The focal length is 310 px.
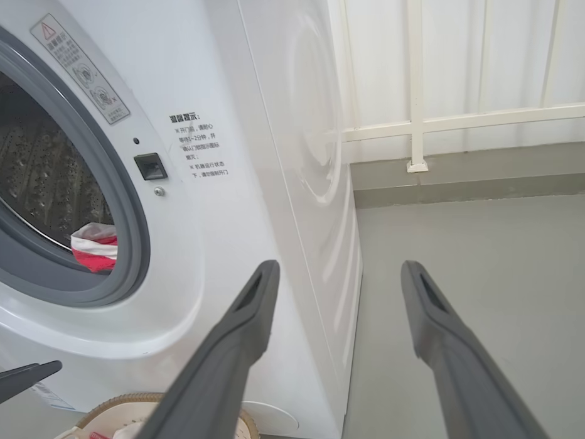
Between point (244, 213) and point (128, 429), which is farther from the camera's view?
point (128, 429)

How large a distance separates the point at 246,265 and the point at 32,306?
37.3cm

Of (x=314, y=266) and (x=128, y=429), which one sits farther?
(x=128, y=429)

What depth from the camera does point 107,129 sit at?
10.28 inches

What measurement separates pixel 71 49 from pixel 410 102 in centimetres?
92.6

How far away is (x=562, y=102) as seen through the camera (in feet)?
2.813

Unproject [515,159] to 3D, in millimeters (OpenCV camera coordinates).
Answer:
(759, -205, 955)

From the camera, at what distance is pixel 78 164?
603 millimetres

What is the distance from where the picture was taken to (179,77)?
202 millimetres

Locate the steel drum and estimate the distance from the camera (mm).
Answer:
(23,151), 519 mm

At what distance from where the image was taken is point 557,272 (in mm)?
616

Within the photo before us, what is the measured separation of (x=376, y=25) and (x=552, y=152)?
734 mm

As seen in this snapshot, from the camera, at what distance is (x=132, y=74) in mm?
209

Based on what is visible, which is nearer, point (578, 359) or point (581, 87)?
point (578, 359)

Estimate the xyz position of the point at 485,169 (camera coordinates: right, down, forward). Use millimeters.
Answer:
(635, -165, 941)

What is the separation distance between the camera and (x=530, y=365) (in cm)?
46.9

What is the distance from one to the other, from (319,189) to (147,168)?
0.645 ft

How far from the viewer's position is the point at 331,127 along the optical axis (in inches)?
18.97
